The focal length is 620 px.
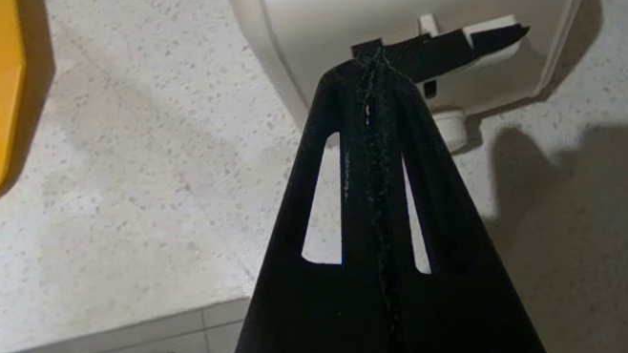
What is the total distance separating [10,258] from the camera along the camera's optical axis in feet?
1.233

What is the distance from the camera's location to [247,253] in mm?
355

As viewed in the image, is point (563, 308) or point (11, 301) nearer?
point (563, 308)

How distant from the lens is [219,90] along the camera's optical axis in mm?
373

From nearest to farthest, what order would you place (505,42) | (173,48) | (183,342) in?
(505,42), (183,342), (173,48)

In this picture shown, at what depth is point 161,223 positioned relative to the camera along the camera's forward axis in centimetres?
36.5

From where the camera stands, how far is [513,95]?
295mm

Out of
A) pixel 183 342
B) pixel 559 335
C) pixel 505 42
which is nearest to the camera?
pixel 505 42

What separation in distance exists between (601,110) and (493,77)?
109 millimetres

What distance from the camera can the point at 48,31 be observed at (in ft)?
1.316

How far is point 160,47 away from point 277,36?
0.666 feet

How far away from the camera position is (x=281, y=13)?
0.199m

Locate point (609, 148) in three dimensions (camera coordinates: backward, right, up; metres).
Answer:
(-0.333, 0.160, 0.016)

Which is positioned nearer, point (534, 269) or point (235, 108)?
point (534, 269)

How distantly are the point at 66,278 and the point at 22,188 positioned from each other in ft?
0.214

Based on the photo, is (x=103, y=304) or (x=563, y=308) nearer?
(x=563, y=308)

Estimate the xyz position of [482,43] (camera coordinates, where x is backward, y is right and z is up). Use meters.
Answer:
(-0.198, 0.055, 0.044)

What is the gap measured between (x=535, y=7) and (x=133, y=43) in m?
0.266

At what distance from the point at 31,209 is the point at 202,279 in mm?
119

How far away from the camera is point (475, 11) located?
8.00 inches

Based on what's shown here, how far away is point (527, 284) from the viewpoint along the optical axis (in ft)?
1.078

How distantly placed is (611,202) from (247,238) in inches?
7.82

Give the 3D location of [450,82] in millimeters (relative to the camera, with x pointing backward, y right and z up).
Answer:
(-256, 57, 40)
